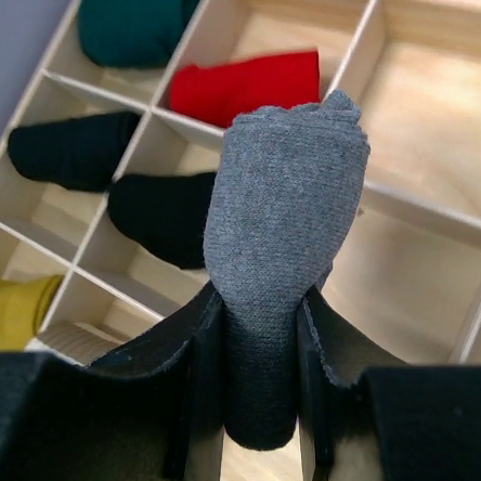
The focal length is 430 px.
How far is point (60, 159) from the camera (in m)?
0.285
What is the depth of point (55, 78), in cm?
30.2
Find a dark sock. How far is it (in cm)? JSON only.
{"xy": [75, 154], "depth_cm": 28.1}
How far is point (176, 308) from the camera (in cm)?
26.7
